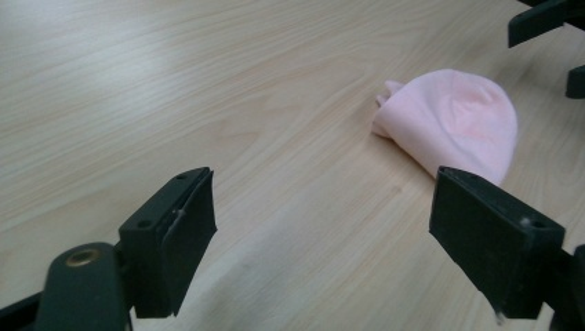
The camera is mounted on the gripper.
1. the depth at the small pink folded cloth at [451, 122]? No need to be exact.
0.20 m
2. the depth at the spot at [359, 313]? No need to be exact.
0.14 m
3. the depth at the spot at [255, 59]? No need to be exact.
0.24 m
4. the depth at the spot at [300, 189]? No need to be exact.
0.17 m
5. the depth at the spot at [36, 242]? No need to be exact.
0.14 m
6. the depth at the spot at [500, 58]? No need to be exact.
0.30 m
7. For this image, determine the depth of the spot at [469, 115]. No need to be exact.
0.21 m
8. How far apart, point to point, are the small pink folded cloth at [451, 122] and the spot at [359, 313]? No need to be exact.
0.14 m
